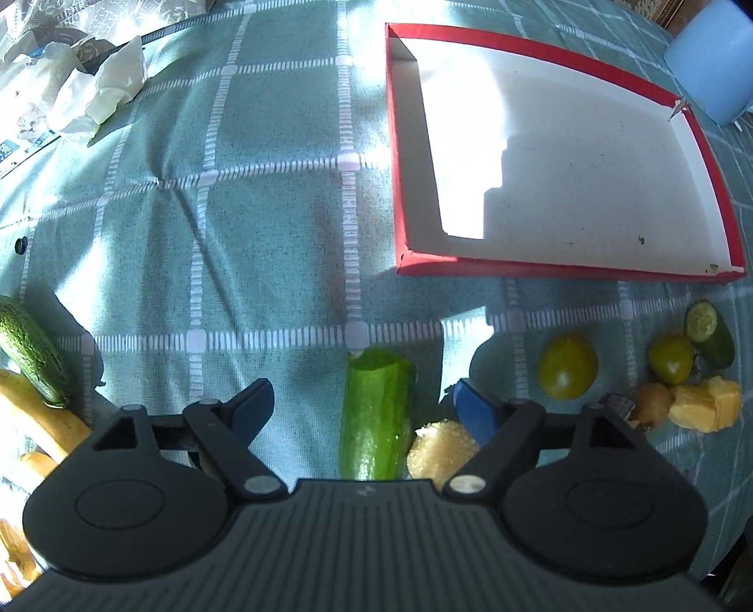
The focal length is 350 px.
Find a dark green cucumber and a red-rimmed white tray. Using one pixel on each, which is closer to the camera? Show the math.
Dark green cucumber: at (375, 434), depth ~ 14.1 cm
Red-rimmed white tray: at (537, 158), depth ~ 20.5 cm
Comparison: 14.1 < 20.5
Closer: dark green cucumber
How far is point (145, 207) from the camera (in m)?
0.193
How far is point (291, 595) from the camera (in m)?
0.035
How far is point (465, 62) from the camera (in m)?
0.221
